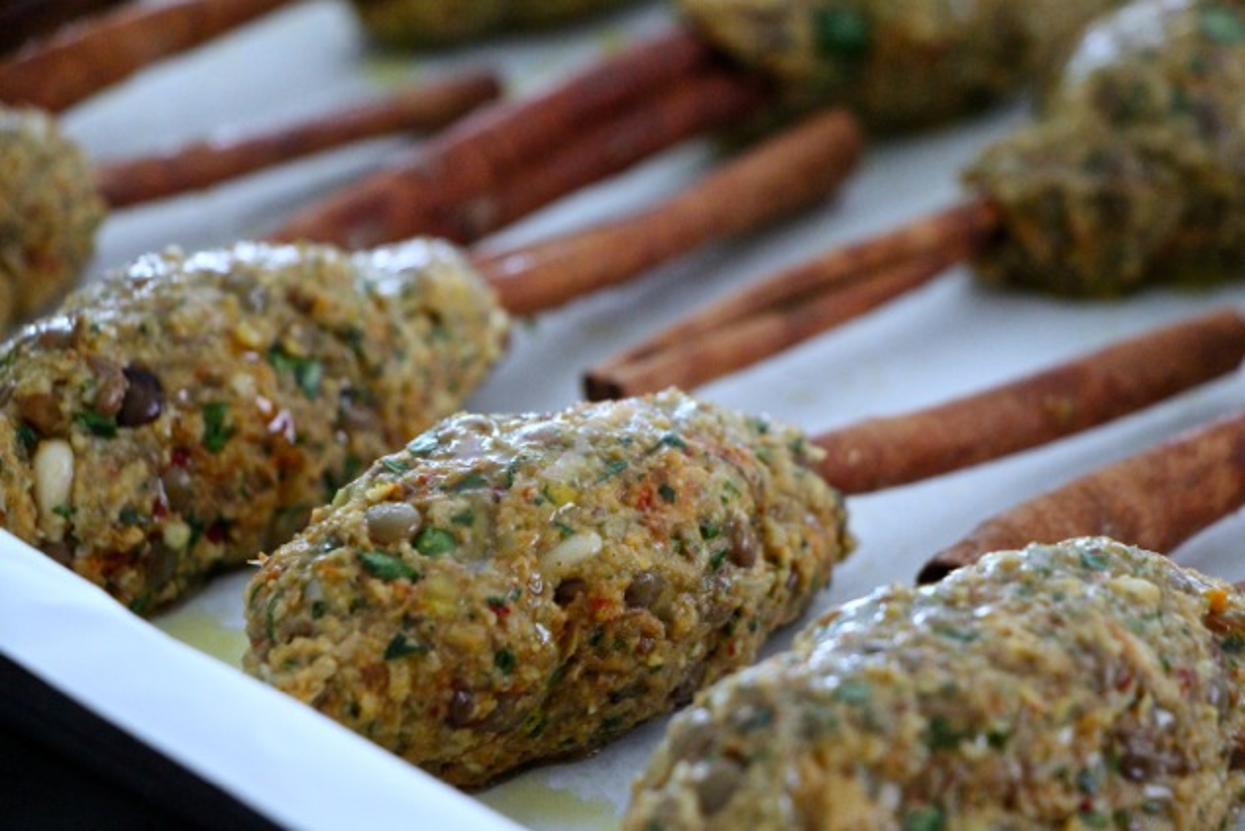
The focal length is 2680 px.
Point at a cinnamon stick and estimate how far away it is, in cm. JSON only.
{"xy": [491, 148], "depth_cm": 40.3}
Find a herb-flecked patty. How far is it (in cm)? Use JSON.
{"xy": [546, 580], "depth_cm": 28.4}
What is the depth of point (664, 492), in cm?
29.3
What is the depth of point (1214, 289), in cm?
39.8
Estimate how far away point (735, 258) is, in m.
0.416
